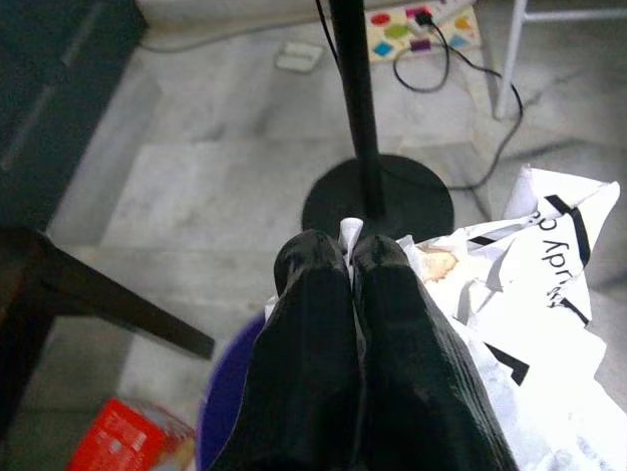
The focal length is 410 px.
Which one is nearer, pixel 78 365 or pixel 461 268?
pixel 461 268

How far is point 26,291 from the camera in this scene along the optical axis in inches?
14.63

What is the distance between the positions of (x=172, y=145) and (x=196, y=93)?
164mm

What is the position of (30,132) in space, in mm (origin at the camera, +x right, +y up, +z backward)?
(-610, 223, -875)

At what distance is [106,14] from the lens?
1049mm

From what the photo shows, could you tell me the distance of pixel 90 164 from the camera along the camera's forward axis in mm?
1002

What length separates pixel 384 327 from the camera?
64mm

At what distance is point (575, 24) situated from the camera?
92.0 cm

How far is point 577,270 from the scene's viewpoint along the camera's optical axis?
0.120 metres

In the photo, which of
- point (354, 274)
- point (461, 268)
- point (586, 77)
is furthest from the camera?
point (586, 77)

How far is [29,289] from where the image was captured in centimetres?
37.4

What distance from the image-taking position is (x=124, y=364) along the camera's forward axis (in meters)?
0.764

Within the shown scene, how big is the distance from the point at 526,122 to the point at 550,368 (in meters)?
0.862

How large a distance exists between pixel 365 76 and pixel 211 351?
1.734 ft

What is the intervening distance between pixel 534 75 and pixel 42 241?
948 millimetres

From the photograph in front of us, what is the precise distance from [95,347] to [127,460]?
0.294m

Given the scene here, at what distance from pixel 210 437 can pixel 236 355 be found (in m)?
0.081

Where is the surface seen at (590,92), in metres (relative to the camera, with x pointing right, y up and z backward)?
(0.567, 0.292, -0.839)

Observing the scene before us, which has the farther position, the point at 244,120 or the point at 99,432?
the point at 244,120

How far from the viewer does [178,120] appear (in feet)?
3.318

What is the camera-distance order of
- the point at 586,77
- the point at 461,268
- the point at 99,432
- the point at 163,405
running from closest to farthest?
the point at 461,268, the point at 99,432, the point at 163,405, the point at 586,77

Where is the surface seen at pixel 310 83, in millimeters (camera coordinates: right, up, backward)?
(-8, 364, -982)

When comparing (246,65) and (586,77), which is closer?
(586,77)
